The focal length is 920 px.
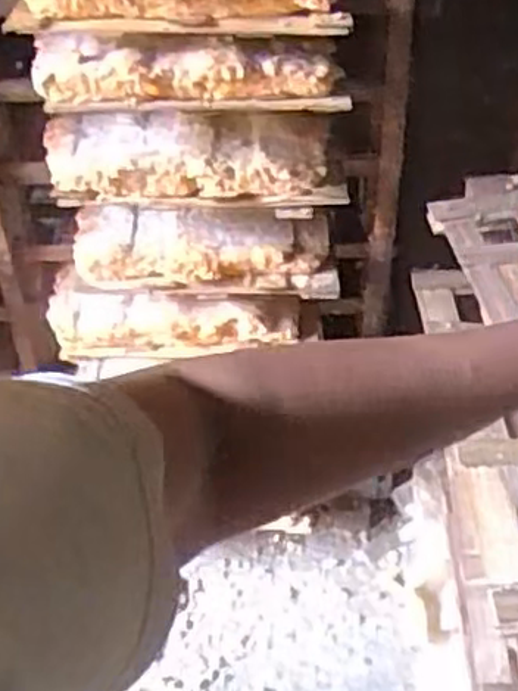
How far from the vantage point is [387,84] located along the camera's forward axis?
0.697 m

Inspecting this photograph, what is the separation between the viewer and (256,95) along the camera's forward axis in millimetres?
646

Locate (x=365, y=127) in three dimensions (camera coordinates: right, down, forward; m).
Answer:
(0.087, -0.179, 0.737)

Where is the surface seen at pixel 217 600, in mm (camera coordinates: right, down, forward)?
(-42, 266, 1017)

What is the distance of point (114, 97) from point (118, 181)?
0.240 ft

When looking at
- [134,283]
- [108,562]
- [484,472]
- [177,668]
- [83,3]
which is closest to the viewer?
[108,562]

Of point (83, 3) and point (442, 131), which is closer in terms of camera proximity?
point (83, 3)

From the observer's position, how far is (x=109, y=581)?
0.301 m

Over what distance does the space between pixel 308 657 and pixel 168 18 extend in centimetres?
65.3

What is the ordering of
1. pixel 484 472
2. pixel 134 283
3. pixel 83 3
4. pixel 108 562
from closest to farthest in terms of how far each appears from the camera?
pixel 108 562, pixel 83 3, pixel 484 472, pixel 134 283

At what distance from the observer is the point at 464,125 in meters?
0.810

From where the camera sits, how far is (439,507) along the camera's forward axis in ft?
3.250

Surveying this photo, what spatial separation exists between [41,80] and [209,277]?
0.216 m

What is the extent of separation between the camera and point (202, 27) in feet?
2.048

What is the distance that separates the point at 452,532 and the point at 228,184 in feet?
1.347

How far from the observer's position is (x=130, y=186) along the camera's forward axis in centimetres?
70.7

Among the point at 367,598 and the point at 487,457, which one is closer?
the point at 487,457

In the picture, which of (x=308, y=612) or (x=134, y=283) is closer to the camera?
(x=134, y=283)

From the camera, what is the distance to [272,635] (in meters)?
0.991

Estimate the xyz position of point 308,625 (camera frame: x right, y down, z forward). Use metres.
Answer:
(0.053, 0.288, 0.998)

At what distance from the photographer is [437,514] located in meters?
0.986

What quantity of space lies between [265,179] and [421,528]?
46.0 cm

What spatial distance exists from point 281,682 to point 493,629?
24.6 centimetres
